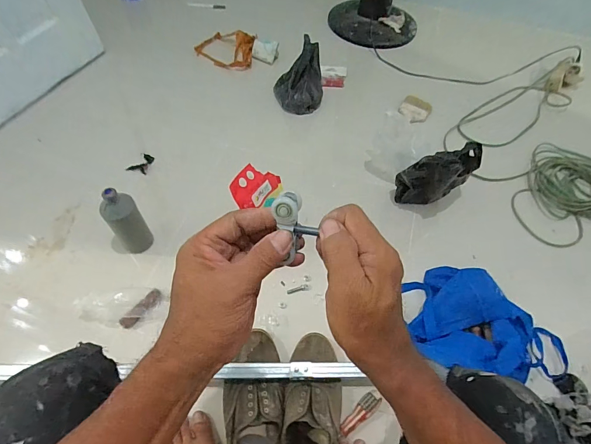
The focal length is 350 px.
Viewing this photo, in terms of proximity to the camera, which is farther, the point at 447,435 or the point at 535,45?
the point at 535,45

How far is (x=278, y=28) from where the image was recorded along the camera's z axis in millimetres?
1566

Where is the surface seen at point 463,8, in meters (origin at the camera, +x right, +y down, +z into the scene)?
(0.724, -0.917, 1.504)

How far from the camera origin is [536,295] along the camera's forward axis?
0.900 m

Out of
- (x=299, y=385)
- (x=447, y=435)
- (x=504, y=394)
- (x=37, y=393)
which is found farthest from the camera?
(x=299, y=385)

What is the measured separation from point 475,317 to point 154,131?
1.047 meters

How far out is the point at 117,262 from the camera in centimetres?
90.1

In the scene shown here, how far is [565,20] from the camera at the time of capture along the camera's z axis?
4.348ft

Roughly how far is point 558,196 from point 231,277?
3.722 ft

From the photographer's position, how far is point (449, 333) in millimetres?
759

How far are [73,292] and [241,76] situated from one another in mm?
919

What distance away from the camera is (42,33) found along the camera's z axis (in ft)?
3.688

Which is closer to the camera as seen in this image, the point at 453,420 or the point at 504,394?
the point at 453,420

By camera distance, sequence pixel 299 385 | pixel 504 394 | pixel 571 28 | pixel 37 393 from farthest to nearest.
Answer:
pixel 571 28, pixel 299 385, pixel 504 394, pixel 37 393

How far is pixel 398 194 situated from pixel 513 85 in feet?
2.520

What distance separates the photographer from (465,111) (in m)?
1.262

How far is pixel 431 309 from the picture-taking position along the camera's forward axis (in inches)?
31.30

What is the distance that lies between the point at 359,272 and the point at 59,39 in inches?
55.22

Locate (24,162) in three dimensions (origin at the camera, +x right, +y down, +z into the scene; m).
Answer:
(-0.846, -0.187, 1.094)

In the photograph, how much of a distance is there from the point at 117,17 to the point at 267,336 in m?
1.605

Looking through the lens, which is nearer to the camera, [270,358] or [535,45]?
[270,358]

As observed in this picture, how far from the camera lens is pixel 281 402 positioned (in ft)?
2.256

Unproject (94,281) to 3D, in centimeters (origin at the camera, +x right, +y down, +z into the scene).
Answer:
(-50.5, 15.0, 87.8)
